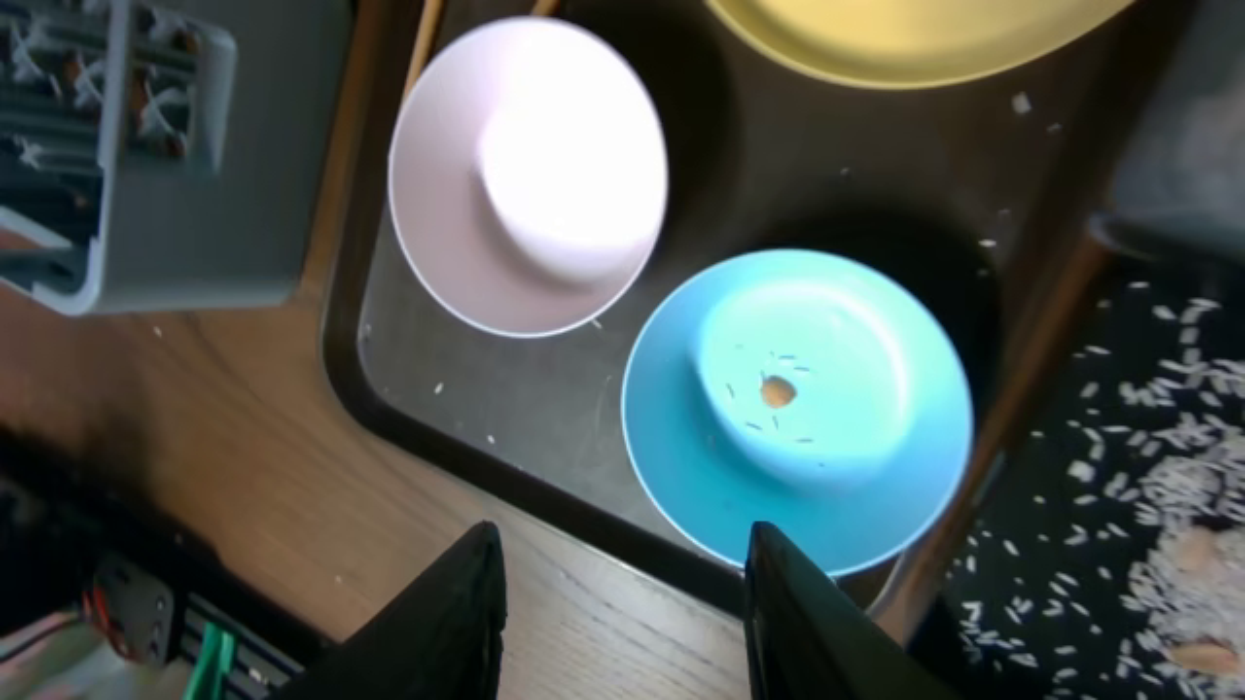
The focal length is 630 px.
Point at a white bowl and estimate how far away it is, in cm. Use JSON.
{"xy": [530, 181], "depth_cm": 28.8}
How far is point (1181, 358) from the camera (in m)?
0.219
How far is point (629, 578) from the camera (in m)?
0.310
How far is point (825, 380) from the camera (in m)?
0.257
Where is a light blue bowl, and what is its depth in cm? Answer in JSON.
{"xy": [845, 473], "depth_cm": 26.0}
